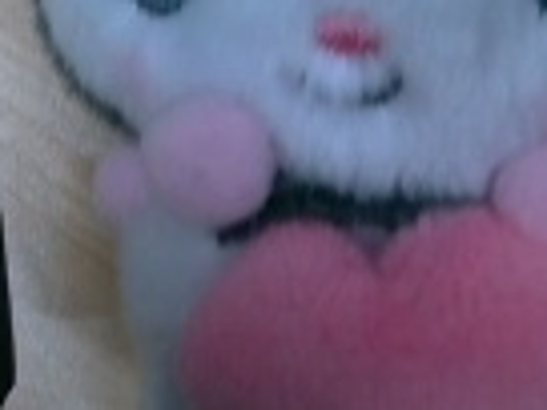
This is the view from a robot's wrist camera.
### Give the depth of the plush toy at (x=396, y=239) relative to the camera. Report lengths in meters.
0.077m.

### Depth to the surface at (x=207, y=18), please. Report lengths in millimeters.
76mm.

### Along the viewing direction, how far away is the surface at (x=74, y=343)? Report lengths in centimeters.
11.6cm.

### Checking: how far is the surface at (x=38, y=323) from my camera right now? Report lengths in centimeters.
11.6cm.

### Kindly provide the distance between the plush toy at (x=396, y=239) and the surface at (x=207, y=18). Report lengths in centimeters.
2.5cm.

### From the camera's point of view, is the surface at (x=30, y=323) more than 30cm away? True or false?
False.

